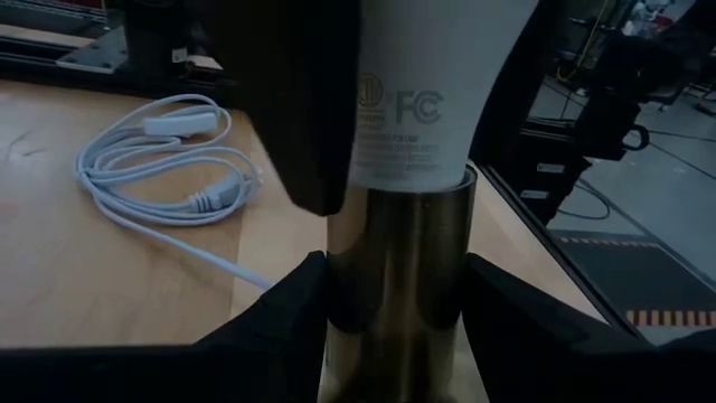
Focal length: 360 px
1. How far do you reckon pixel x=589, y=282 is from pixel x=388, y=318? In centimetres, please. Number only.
25.7
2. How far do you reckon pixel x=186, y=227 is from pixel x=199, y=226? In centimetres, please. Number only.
0.8
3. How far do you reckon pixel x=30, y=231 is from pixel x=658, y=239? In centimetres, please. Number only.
247.8
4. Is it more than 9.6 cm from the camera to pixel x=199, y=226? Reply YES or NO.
YES
